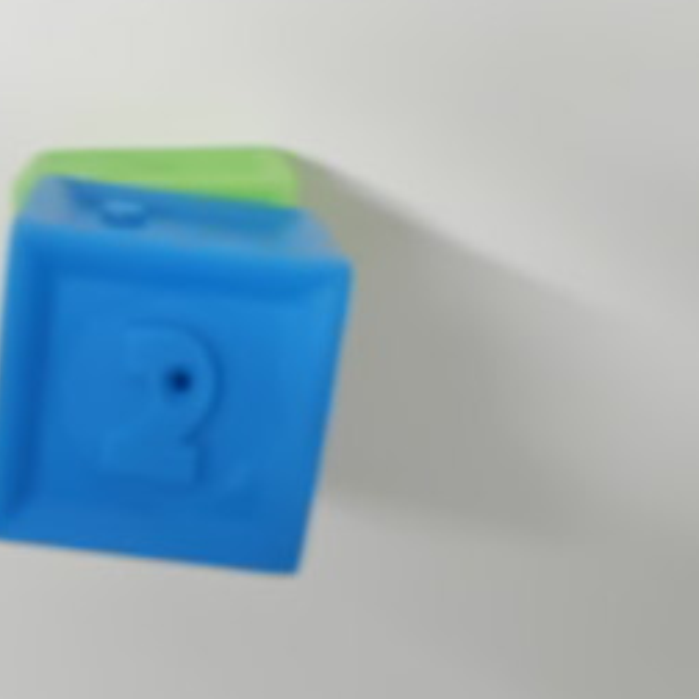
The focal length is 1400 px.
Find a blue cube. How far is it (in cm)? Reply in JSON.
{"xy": [173, 320], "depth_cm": 21.9}
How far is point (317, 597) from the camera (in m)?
0.34
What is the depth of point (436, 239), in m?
0.31
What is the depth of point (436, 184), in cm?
30.9
